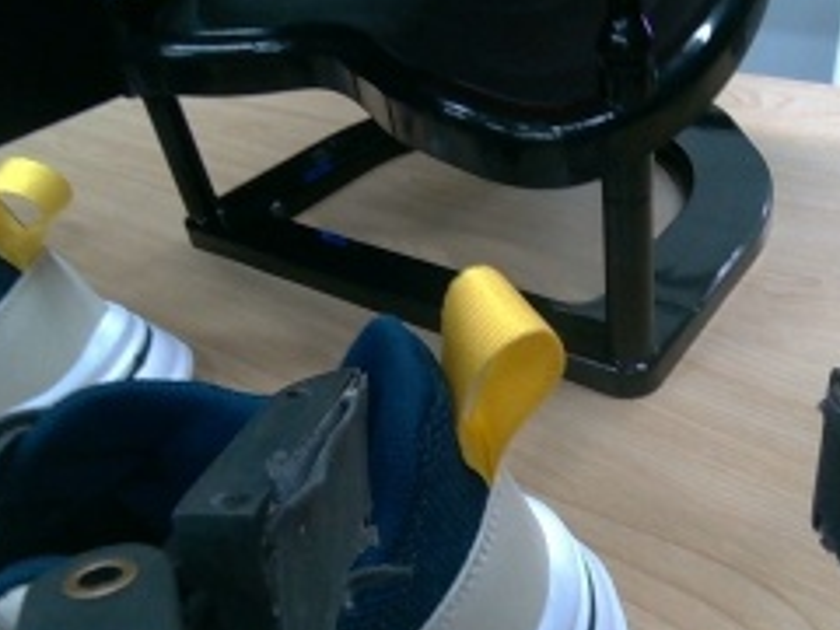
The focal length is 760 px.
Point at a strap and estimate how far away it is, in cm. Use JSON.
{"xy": [498, 341], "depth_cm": 12.9}
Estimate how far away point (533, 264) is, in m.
0.350
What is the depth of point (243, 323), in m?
0.338
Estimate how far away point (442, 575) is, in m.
0.138
